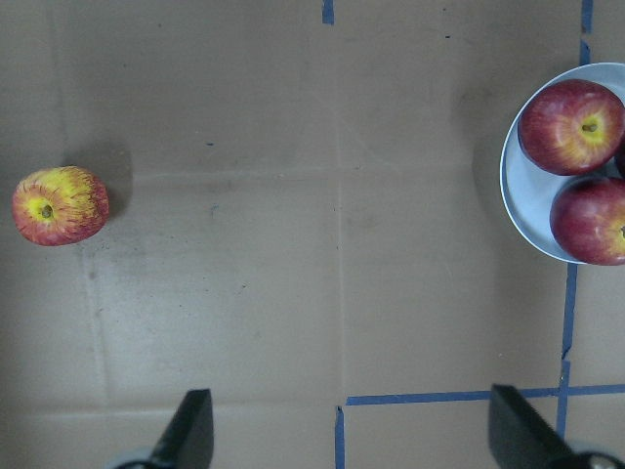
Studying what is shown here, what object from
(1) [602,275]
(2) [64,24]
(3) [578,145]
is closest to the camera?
(3) [578,145]

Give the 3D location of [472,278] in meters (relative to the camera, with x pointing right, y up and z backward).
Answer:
(0.158, -0.043, -0.453)

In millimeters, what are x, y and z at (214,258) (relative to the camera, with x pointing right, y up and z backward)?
(-98, -22, -446)

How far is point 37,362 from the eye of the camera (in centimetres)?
46.4

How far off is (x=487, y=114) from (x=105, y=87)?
354mm

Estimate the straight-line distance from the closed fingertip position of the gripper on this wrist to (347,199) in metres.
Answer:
0.29

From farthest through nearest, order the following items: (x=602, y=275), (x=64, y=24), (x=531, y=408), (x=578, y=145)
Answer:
(x=602, y=275), (x=64, y=24), (x=578, y=145), (x=531, y=408)

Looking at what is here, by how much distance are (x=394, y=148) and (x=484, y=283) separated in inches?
6.46

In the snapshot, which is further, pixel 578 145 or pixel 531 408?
pixel 578 145

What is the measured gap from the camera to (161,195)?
43.5 cm

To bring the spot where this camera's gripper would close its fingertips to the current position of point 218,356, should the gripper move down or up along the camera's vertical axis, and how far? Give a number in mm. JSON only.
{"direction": "down", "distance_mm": 65}

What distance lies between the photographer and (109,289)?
45.1cm

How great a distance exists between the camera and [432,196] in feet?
1.44

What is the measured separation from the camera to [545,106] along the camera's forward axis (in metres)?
0.37

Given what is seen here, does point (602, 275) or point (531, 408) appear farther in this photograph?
point (602, 275)

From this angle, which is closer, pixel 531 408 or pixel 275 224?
pixel 531 408

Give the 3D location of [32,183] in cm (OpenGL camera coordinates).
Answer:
(-23.0, 4.3, -37.0)

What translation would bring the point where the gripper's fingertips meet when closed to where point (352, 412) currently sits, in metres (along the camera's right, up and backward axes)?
(0.028, -0.129, -0.318)

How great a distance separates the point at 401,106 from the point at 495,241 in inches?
6.33

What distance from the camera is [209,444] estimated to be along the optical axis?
0.472 feet

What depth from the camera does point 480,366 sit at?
1.542 feet

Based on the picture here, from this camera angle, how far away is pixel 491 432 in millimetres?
144

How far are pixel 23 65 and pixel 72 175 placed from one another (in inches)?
4.88

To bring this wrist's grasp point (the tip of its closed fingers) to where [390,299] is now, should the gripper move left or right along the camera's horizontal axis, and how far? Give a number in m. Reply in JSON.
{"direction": "right", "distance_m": 0.065}

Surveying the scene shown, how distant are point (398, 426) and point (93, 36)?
1.591 ft

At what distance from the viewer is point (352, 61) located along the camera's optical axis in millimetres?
413

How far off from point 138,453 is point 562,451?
483 mm
